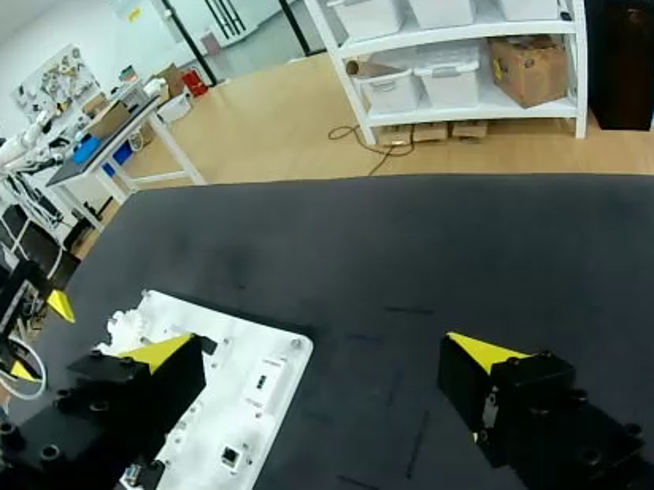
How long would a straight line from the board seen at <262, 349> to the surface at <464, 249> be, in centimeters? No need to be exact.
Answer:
Roughly 22 cm.
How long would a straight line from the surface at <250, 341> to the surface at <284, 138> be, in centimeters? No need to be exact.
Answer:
Roughly 184 cm.
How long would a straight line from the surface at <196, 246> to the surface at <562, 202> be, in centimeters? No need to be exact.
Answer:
Roughly 49 cm.
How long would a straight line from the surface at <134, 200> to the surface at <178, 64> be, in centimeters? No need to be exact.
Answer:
Roughly 344 cm.
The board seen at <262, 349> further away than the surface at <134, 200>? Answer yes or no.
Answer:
No
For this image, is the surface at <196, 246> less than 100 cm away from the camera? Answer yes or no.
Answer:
Yes
